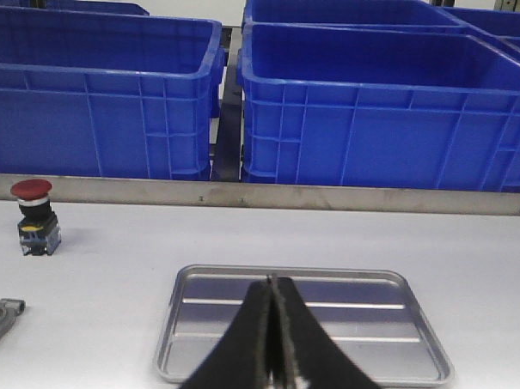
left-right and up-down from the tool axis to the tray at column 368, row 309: Right by 10 centimeters and down by 18 centimeters
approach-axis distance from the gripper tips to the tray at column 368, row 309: 25 centimeters
